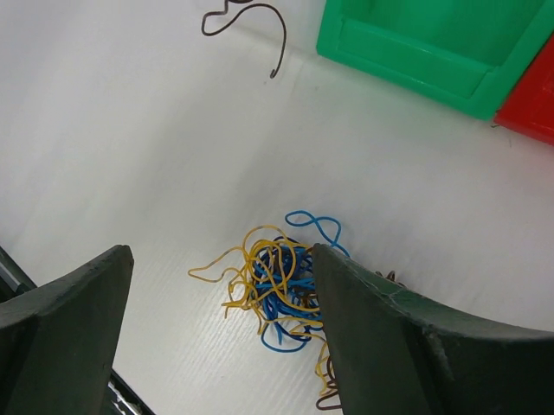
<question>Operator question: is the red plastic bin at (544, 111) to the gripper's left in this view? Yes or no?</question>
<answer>No.</answer>
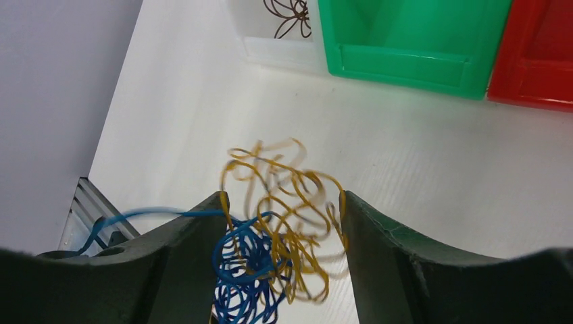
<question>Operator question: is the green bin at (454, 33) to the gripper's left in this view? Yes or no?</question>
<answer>No.</answer>
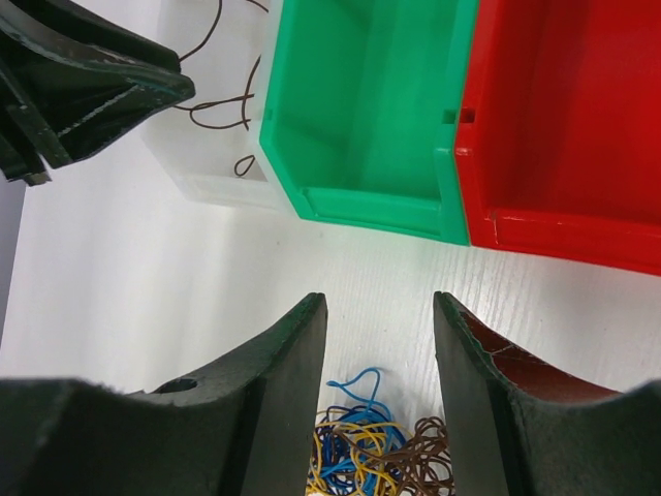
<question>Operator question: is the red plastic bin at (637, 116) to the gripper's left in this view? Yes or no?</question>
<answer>No.</answer>
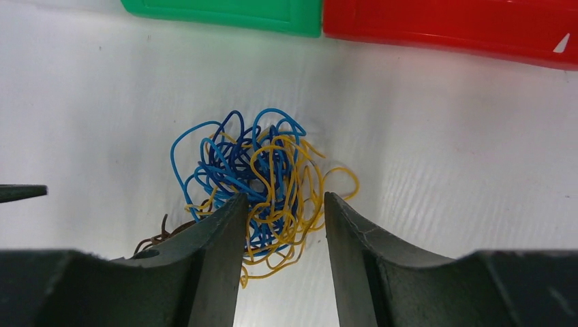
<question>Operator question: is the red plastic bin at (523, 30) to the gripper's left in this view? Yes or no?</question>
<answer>No.</answer>
